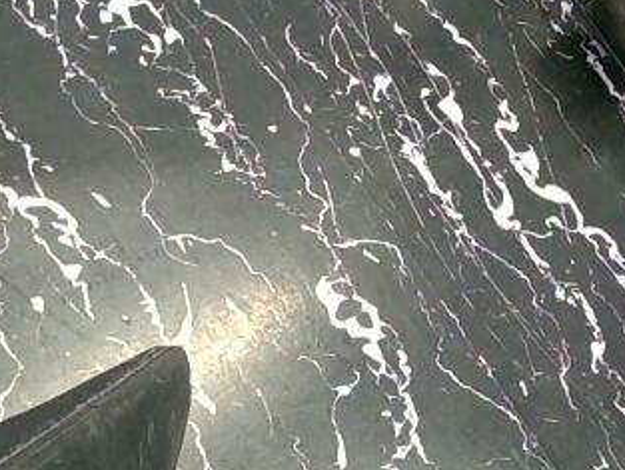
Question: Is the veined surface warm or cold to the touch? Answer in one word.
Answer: Unknown

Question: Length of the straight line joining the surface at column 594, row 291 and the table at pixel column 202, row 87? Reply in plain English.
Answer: I get 26.4 cm.

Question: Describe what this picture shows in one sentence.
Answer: A dark, shiny surface with white marble-like veins fills the view, with a bright patch of reflected light and a dark, blunt-ended gripper finger reaching in from the lower left.

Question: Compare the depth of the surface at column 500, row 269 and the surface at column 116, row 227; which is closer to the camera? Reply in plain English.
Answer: It's the surface at column 116, row 227.

